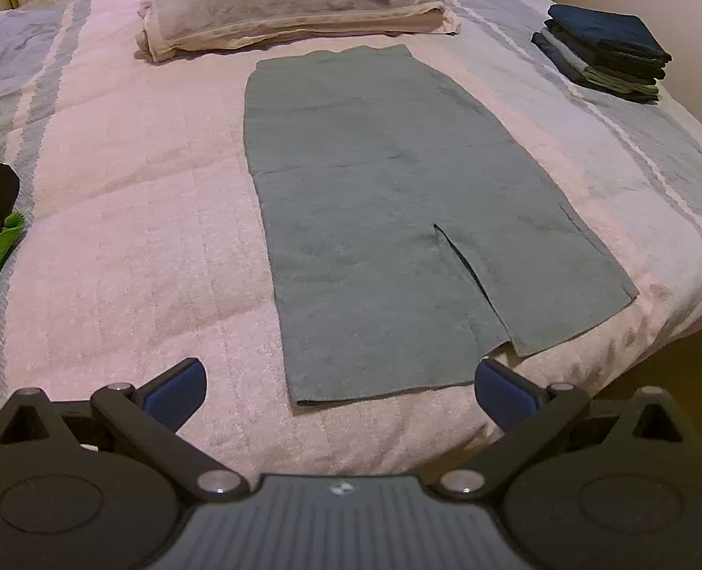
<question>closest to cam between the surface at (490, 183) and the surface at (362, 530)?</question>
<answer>surface at (362, 530)</answer>
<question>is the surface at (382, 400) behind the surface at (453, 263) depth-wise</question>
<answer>no</answer>
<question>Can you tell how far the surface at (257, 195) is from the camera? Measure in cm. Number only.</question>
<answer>54.5</answer>
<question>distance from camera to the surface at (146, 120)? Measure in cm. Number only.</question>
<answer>62.0</answer>
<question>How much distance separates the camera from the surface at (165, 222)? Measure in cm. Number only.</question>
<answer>51.1</answer>
